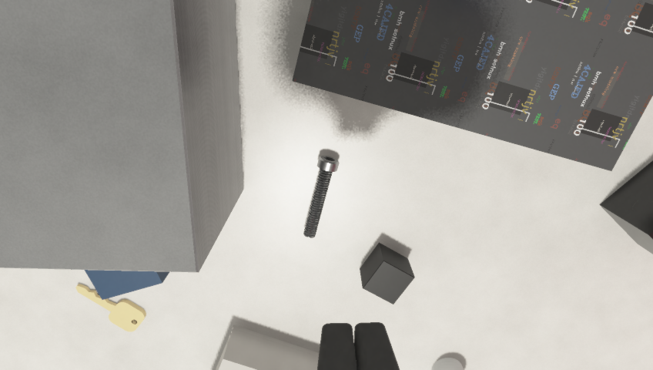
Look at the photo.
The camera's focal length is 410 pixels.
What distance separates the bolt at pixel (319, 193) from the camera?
24.2 cm
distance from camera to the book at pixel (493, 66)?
20.3 cm
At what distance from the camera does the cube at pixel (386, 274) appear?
24.4 cm
